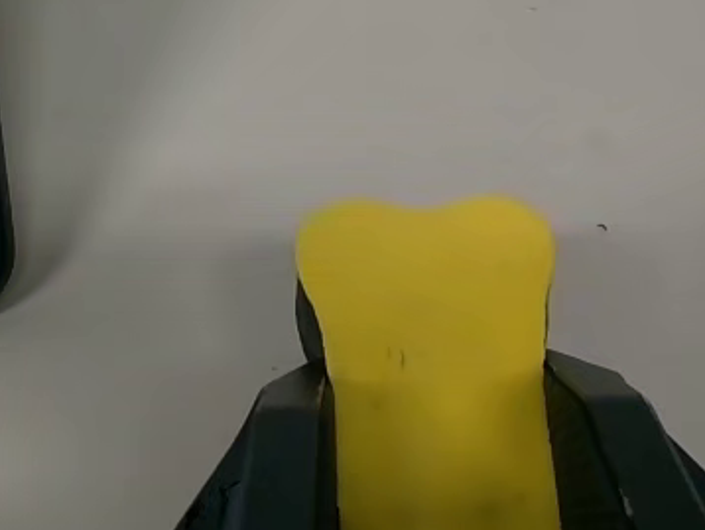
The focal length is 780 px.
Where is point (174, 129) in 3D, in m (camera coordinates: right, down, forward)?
(-0.027, -0.020, 0.117)

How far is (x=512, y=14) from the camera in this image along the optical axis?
0.430 feet

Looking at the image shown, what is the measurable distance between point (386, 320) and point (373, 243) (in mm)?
11

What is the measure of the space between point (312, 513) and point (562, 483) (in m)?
0.030

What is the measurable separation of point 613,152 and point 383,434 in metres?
0.067

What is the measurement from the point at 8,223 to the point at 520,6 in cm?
8.7

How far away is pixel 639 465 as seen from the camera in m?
0.069

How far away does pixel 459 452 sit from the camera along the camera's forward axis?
0.085m

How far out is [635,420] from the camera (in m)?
0.076

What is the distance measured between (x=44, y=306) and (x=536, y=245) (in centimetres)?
6.8

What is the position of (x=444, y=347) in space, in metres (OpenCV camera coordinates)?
(0.011, 0.010, 0.092)

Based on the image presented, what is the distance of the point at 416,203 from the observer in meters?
0.120

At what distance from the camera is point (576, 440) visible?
0.078 metres

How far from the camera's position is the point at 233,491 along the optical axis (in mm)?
69

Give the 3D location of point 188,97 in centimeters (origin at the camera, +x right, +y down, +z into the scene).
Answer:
(-2.5, -2.5, 11.9)

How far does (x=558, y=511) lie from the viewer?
0.081 meters

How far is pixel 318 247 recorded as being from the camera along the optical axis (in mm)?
100
